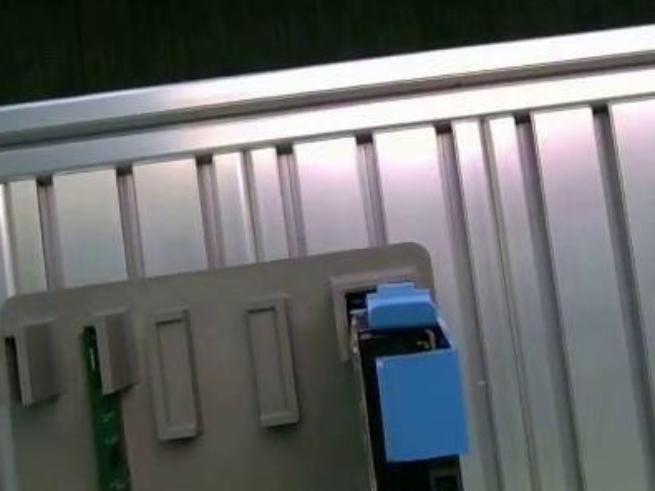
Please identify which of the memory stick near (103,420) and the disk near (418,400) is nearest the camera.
the disk

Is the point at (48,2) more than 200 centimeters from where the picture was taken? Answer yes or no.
no

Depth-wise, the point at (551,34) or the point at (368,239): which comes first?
the point at (368,239)

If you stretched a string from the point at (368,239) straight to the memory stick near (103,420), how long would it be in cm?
approx. 14.5 centimeters

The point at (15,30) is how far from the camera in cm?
approx. 118.0 centimeters

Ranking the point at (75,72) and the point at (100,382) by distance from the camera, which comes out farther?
the point at (75,72)

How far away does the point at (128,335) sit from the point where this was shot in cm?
approx. 31.1 centimeters

